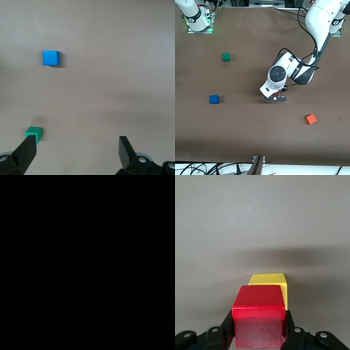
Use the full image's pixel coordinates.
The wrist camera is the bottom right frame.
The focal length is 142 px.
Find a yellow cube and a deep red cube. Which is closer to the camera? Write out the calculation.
Yellow cube: pixel (269, 281), depth ≈ 19.2 cm
Deep red cube: pixel (258, 306), depth ≈ 13.1 cm
Depths: 13.1 < 19.2
Closer to the camera: deep red cube
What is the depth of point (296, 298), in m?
0.231
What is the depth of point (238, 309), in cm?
13.1
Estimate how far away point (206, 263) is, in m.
0.222
